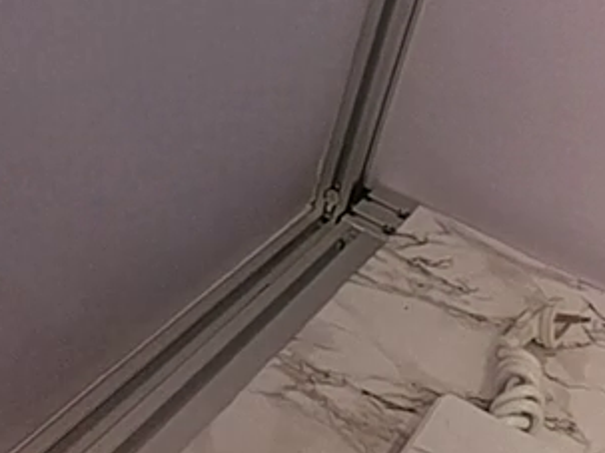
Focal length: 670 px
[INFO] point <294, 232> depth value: 0.508 metres
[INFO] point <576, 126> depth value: 0.464 metres
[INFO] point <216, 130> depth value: 0.374 metres
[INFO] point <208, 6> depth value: 0.312 metres
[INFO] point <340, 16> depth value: 0.444 metres
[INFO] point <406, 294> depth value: 0.430 metres
